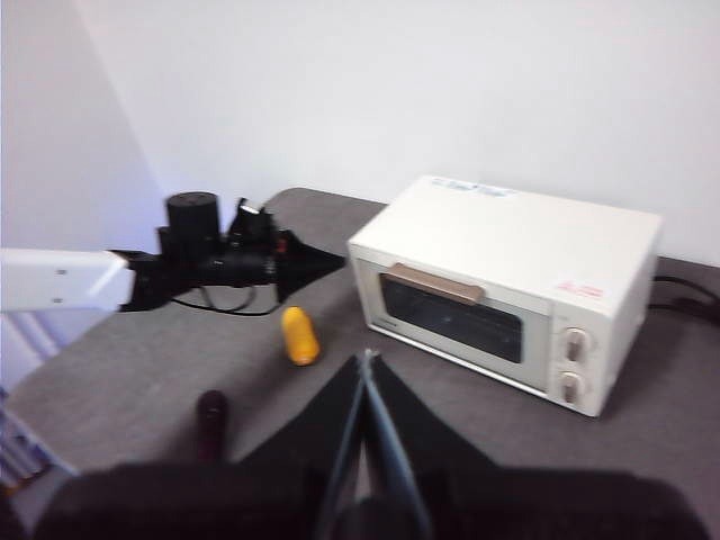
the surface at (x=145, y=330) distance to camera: 0.96 m.
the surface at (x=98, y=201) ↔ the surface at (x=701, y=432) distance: 1.56 m.
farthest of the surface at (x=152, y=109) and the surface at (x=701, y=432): The surface at (x=152, y=109).
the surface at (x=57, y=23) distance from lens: 1.29 m.
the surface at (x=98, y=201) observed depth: 1.51 m.
